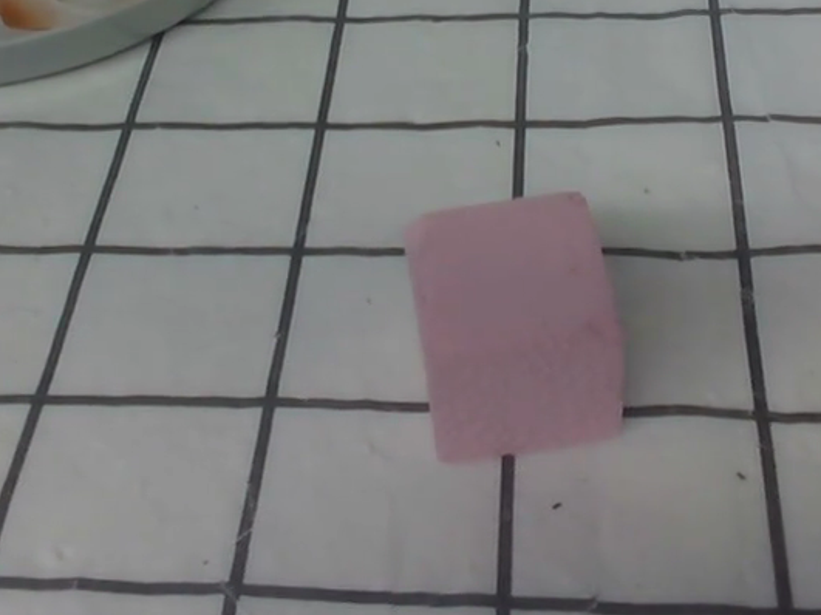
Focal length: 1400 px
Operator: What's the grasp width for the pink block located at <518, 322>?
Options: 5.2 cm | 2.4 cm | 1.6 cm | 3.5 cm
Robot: 3.5 cm
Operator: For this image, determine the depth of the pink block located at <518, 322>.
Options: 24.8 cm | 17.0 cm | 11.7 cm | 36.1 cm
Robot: 24.8 cm
